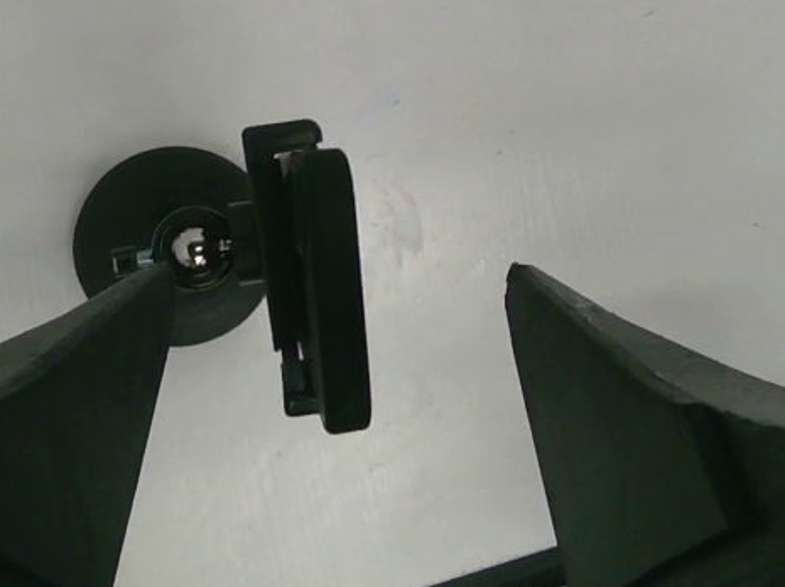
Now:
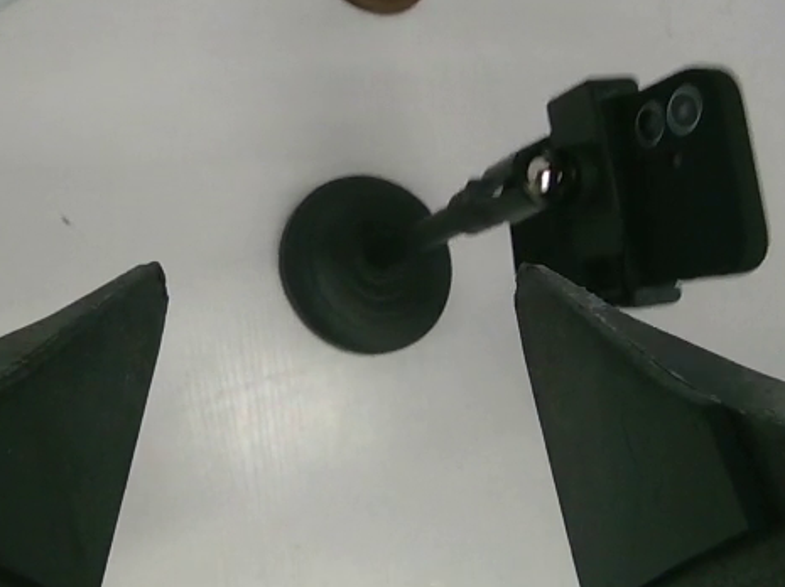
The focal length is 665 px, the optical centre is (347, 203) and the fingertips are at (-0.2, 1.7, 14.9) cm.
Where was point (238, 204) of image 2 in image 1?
[29, 190]
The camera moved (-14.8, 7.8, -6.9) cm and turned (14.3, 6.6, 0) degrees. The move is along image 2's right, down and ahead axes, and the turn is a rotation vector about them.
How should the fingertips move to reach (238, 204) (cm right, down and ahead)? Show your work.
In image 1: (29, 190)
Lens distortion: small
With the camera's turn undone = (29, 190) rotated by (-14.3, -6.6, 0) degrees = (-82, 364)
Shift in x = -82 - 238 = -320 px
Pixels from centre = -82 - 347 = -429 px
Depth = (focal length * move right - pixels from centre * move ahead) / shift = (665 * (-14.8) - (-429) * (-6.9)) / (-320) = (-9842 - 2960.1) / (-320) = -12802.1 / (-320) = 40.0 cm
Right of the camera = (x - centre x) * depth / focal length = (238 - 347) * 40.0 / 665 = -6.6 cm
Down from the camera = (y - centre y) * depth / focal length = (204 - 203) * 40.0 / 665 = 0.1 cm
From the fingertips = (right, down, depth) - fingertips = (-6.6, 0.1, 40.0) - (-0.2, 1.7, 14.9) = (-6.4, -1.6, 25.1) cm
Would closing now pinch that exact spot? no
